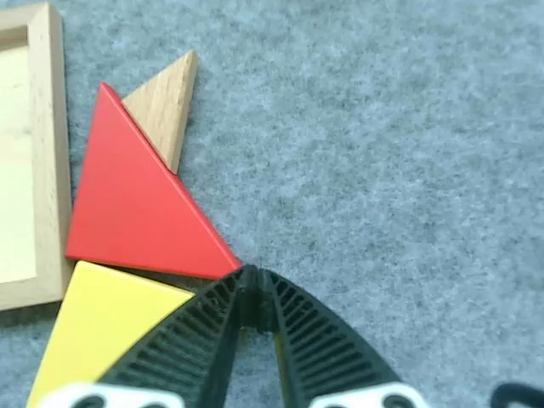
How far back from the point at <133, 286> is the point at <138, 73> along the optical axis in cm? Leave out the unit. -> 2.7
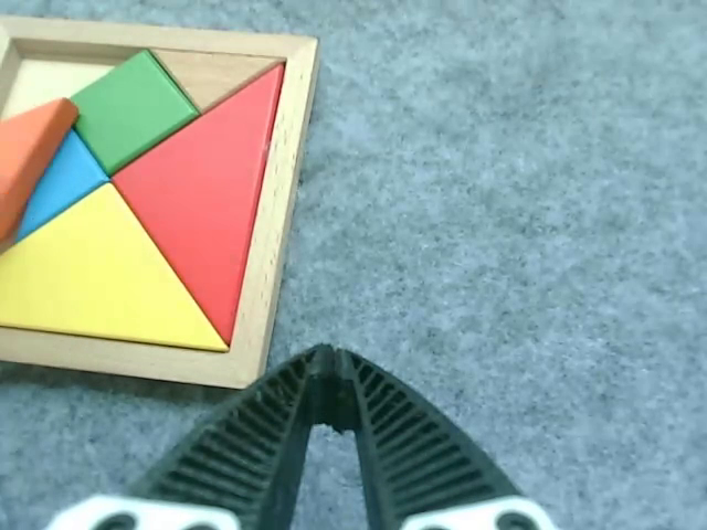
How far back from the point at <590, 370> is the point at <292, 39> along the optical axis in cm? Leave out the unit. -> 2.7
